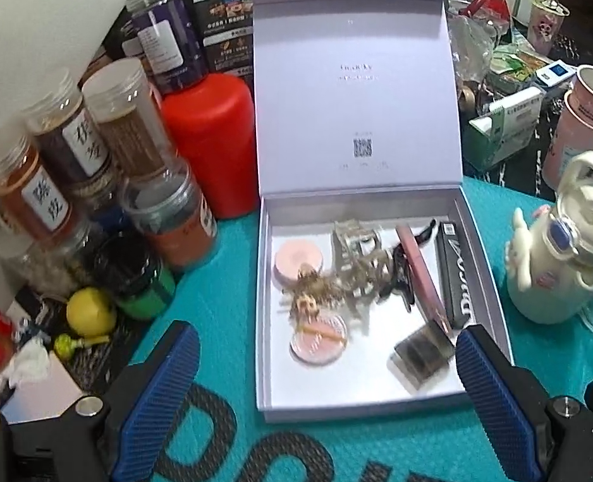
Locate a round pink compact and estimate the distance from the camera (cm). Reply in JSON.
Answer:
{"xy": [299, 265], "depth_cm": 40.2}

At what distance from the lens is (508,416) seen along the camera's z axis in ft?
0.250

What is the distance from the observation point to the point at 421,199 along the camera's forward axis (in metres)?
0.418

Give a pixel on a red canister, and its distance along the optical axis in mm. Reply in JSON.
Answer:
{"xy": [215, 145], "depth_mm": 382}

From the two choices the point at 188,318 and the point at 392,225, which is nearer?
the point at 188,318

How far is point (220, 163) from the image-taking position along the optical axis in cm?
40.0

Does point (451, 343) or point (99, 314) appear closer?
point (451, 343)

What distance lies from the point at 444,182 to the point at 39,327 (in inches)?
19.36

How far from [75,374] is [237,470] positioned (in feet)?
0.705

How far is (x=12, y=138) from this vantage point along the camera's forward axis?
26.4cm

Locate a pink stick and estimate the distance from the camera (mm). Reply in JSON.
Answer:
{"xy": [421, 275], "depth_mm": 377}

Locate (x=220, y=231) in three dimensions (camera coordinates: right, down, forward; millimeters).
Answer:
(-92, -11, 466)

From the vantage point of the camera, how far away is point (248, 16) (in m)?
0.395

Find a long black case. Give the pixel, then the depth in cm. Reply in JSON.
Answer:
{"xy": [459, 281], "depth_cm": 36.9}

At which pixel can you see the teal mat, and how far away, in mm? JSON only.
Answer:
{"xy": [212, 319], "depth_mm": 403}

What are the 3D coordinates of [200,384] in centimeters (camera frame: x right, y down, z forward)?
(-9.8, 14.4, 36.3)

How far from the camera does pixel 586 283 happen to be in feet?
0.871

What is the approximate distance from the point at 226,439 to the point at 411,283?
240mm

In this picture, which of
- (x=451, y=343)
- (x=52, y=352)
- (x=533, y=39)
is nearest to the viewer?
(x=451, y=343)

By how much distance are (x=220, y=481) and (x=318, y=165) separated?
0.333 metres

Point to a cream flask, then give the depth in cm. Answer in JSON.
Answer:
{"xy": [573, 249], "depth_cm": 25.5}

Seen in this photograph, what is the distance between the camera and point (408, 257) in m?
0.390

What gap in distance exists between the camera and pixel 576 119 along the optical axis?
1.183 feet
